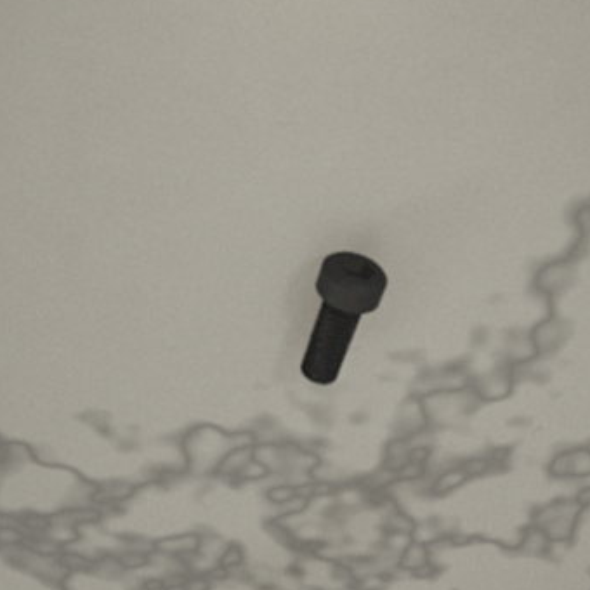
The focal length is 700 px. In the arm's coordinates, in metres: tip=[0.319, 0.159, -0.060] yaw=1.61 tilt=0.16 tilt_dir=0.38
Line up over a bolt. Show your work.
Bolt: at (340, 311)
Where the gripper would land: (339, 343)
Gap right in the image ≈ 0.000 m
Gap up in the image ≈ 0.008 m
Image right, in the arm's axes = (cos(yaw), sin(yaw)) = (cos(1.61), sin(1.61)) = (-0.039, 0.999)
Image up, in the arm's axes = (-sin(yaw), cos(yaw)) = (-0.999, -0.039)
Move = gap right × image right + gap up × image up = 0.000 × (-0.039, 0.999) + 0.008 × (-0.999, -0.039) = (-0.008, 0.000) m
New position = tip + move = (0.319, 0.159) + (-0.008, 0.000) = (0.311, 0.159) m
Length of the move = √((-0.008)² + 0.000²) = 0.008 m
Lined up before the move (within 0.02 m)? 0.008 < 0.02, so yes
